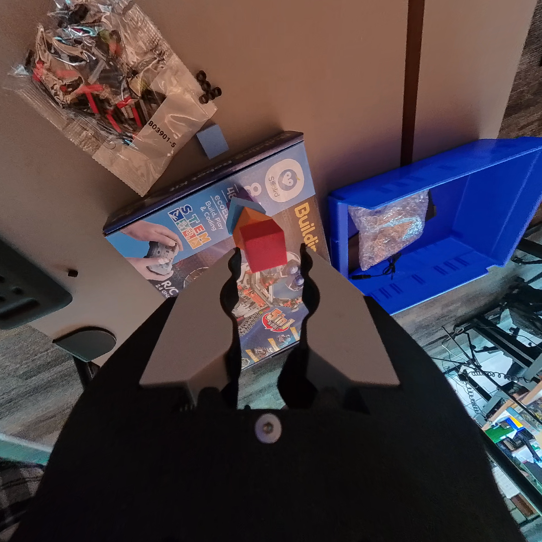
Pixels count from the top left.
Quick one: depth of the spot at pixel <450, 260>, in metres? It's about 0.432 metres away.
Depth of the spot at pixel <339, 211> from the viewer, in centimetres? The depth is 30.2 centimetres.
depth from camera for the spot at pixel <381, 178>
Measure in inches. Looks like 12.6 inches.
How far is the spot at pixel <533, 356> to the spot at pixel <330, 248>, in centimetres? I get 289.7 centimetres.
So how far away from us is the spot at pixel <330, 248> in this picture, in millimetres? 395 millimetres, roughly.
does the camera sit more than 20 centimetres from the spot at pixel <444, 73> yes
